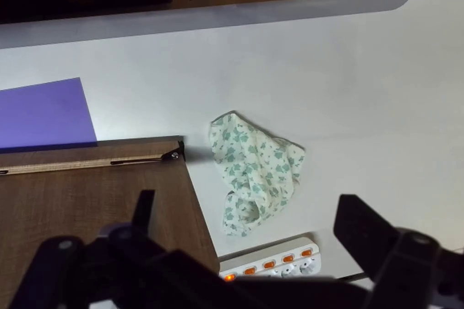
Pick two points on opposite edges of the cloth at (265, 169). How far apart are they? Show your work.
Actual size: about 16.0 cm
Edge pixels: (222, 177), (301, 164)
Apparent size = sqrt((301 - 222)^2 + (177 - 164)^2) = 80 px
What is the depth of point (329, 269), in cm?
77.2
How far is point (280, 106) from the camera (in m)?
0.623
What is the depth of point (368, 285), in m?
0.813
